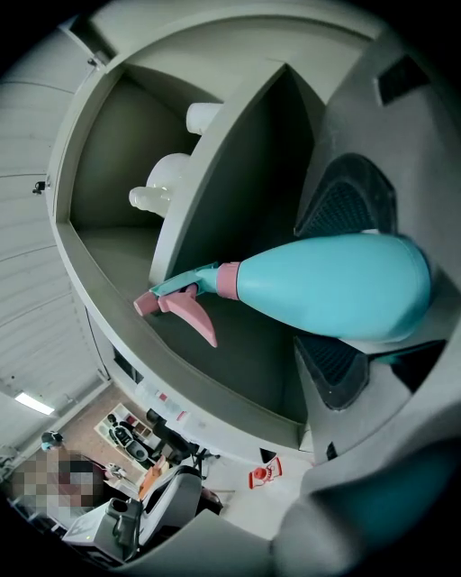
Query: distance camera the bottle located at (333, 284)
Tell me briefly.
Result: 0.059 metres from the camera.
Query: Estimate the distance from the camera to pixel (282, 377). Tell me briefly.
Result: 0.128 metres from the camera.
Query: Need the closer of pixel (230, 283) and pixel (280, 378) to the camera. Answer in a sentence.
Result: The nearer one is pixel (230, 283).
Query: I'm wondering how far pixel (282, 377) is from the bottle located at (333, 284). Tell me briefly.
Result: roughly 0.123 metres
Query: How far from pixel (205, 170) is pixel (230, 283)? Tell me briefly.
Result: Just about 0.087 metres.
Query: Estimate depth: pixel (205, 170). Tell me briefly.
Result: 0.082 metres, roughly.
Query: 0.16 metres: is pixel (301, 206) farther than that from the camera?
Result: no
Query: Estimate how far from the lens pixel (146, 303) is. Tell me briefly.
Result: 0.092 metres.
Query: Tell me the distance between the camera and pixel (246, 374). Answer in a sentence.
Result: That's 0.119 metres.
